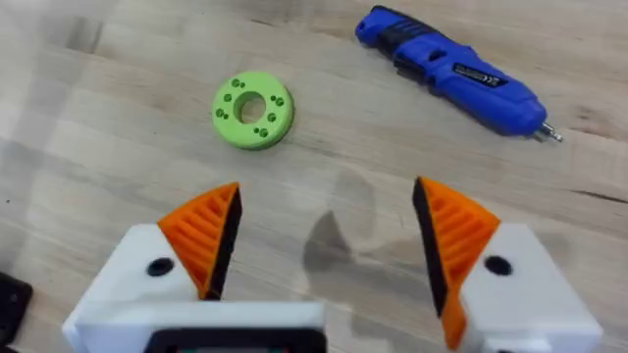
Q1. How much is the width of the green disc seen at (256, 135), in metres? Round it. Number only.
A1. 0.09

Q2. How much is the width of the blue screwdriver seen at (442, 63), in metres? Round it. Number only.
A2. 0.05

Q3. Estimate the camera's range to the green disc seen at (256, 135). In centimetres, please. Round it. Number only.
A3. 39

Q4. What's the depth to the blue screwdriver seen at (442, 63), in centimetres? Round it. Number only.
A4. 35

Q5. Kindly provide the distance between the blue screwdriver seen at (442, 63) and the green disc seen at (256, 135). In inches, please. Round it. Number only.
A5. 8

